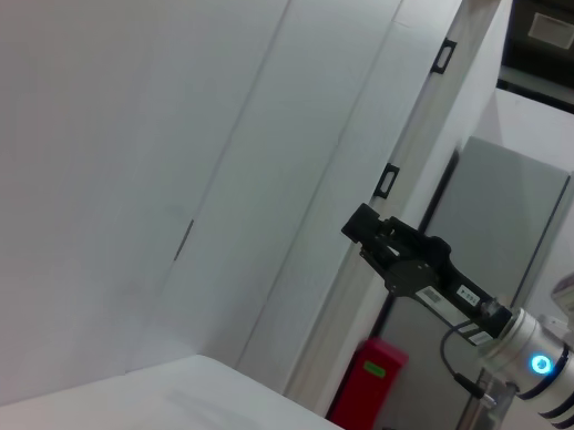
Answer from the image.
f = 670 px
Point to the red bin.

x=367, y=386

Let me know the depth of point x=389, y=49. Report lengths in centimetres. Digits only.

93.5

